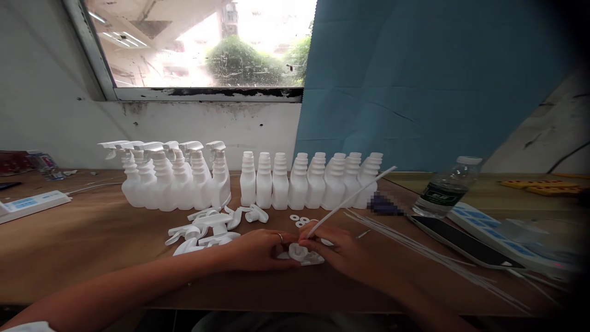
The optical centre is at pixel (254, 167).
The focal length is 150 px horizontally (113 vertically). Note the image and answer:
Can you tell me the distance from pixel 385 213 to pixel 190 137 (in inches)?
32.61

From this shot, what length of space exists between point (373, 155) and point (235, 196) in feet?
1.469

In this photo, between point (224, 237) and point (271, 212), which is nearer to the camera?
point (224, 237)

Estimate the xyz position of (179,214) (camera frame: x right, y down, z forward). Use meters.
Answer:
(-0.221, 0.185, 0.431)

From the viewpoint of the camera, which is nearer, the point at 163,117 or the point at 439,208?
the point at 439,208

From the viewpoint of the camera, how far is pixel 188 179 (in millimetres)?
412

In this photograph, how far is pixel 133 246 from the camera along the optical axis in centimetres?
30.6

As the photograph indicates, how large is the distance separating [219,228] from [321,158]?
344 mm

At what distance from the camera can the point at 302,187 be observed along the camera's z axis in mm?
413

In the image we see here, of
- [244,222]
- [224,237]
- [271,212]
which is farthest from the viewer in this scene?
[271,212]

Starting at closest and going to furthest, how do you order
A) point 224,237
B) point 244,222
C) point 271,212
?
point 224,237 < point 244,222 < point 271,212

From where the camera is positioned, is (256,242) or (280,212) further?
(280,212)

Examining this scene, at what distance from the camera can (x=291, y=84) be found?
0.614 m

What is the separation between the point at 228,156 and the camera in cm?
74.0

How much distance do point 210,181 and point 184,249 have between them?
8.05 inches

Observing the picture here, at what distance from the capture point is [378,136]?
2.134ft

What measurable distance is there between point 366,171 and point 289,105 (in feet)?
1.439

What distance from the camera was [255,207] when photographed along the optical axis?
41.9 centimetres

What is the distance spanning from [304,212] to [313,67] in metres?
0.686

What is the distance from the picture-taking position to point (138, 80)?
6.800ft

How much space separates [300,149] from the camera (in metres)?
0.701

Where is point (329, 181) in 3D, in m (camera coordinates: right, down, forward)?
(0.212, 0.058, 0.415)

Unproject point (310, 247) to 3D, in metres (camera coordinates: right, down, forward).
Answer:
(0.088, 0.168, 0.231)
